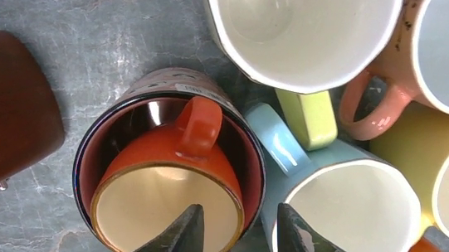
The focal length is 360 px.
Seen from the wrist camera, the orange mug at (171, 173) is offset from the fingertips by 0.028 metres to the left.
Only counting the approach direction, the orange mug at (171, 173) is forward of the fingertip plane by 0.011 metres.
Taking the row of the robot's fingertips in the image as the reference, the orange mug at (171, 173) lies above it.
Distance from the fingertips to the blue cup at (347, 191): 0.073 metres.
